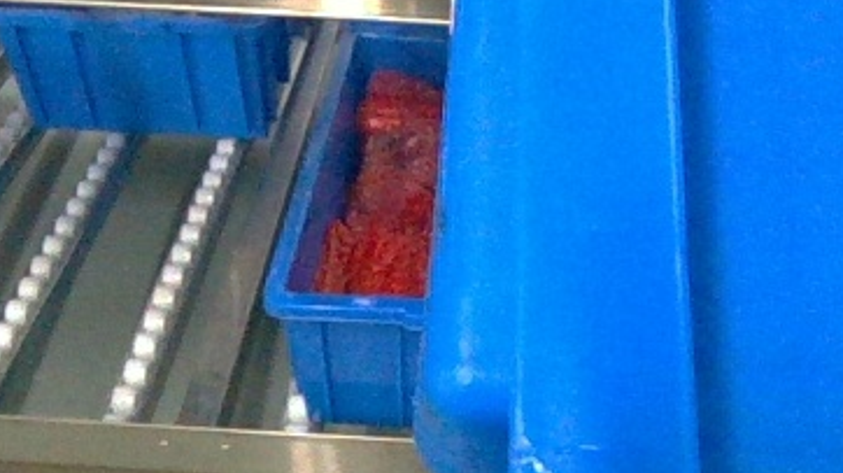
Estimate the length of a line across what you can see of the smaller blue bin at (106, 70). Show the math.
Actual size ≈ 30.7 cm
Opposite edges: (12, 66), (277, 79)
Apparent size = √((277 − 12)² + (79 − 66)²) = 265 px
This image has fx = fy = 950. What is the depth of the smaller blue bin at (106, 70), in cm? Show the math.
Depth = focal length × actual size ÷ apparent size = 950 × 30.7 ÷ 265 = 110.1 cm
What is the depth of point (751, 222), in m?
0.256
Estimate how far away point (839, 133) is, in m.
0.264
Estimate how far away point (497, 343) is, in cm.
7.7
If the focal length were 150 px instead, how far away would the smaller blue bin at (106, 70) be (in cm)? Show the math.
Depth = focal length × actual size ÷ apparent size = 150 × 30.7 ÷ 265 = 17.4 cm
